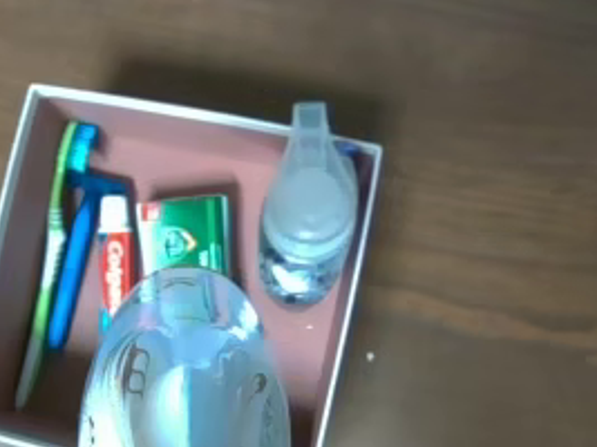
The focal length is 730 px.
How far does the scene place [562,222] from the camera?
0.47 m

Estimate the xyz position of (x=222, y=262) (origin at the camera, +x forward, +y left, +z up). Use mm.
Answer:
(429, 46, -23)

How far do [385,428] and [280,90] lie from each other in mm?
221

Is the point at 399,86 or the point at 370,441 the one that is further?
the point at 399,86

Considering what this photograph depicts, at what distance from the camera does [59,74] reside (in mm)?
477

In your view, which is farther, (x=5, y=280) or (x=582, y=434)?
(x=582, y=434)

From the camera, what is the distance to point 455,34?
482 millimetres

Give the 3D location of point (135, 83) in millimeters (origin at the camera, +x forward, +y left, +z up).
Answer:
(476, 108, 92)

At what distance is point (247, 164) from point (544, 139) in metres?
0.18

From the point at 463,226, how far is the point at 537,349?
0.09 m

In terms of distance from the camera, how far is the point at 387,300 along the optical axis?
457 millimetres

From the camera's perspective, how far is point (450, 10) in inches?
19.07

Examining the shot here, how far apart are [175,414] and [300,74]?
0.42 metres

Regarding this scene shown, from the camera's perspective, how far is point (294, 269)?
345 millimetres

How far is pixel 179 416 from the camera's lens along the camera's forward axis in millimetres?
78

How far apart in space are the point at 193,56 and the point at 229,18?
0.111 feet

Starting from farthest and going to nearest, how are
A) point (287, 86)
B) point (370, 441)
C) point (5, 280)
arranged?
point (287, 86), point (370, 441), point (5, 280)

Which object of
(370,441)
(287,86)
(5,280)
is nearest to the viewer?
(5,280)

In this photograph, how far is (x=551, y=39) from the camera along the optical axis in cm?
48.2

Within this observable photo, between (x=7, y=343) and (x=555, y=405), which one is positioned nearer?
(x=7, y=343)

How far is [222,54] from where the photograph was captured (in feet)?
1.57

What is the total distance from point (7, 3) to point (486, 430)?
41.6cm

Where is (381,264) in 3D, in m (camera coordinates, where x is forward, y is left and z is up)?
(0.460, -0.049, -0.026)
